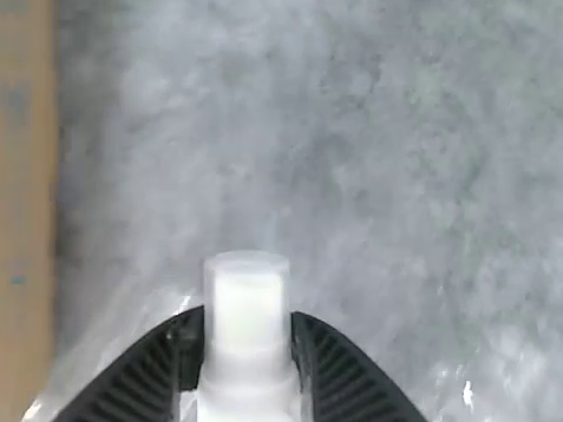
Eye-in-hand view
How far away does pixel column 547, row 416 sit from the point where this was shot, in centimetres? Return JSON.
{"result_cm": 18.3}
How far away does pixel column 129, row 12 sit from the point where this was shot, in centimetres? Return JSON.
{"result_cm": 14.7}
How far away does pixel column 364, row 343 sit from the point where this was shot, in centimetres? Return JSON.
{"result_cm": 17.4}
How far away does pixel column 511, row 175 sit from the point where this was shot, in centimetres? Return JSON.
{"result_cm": 15.8}
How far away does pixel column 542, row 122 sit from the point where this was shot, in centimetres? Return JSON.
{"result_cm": 15.4}
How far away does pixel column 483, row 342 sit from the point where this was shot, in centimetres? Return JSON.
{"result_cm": 17.4}
